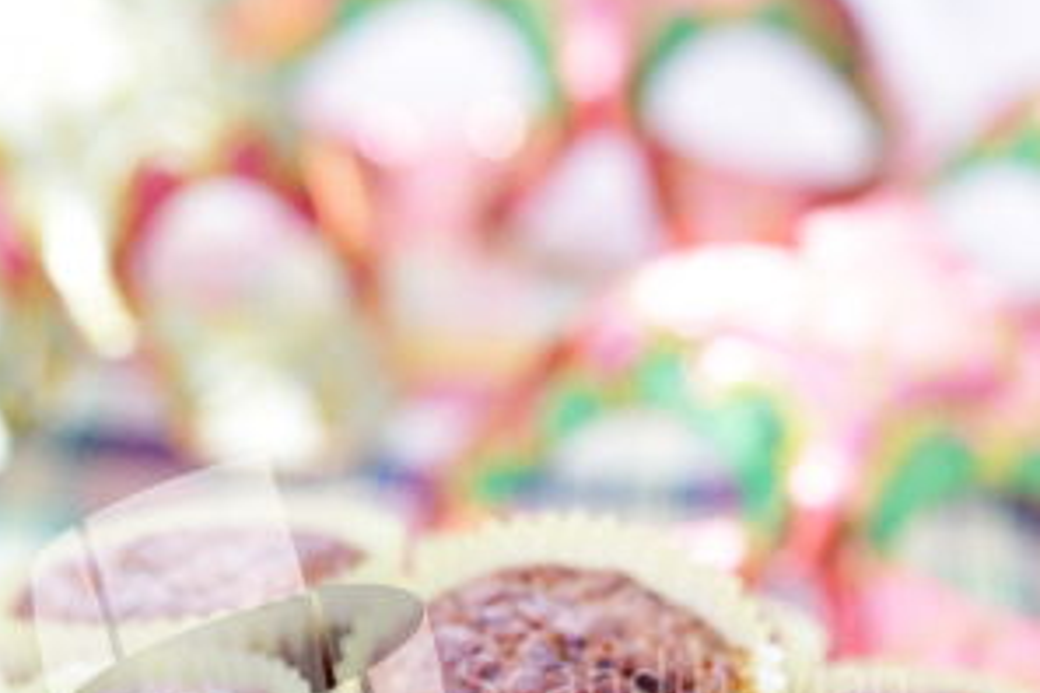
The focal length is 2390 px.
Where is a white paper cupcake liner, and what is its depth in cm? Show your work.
Location: (586, 554)
Endpoints: (355, 628), (786, 670)
Size in pixels = √((786 − 355)² + (670 − 628)²) = 433 px
Physical size ≈ 7.5 cm
Distance = focal length × physical size ÷ size in pixels = 2390 × 7.5 ÷ 433 = 41.4 cm
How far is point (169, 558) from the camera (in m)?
0.414
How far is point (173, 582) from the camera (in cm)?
40.6
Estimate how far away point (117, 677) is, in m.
0.367
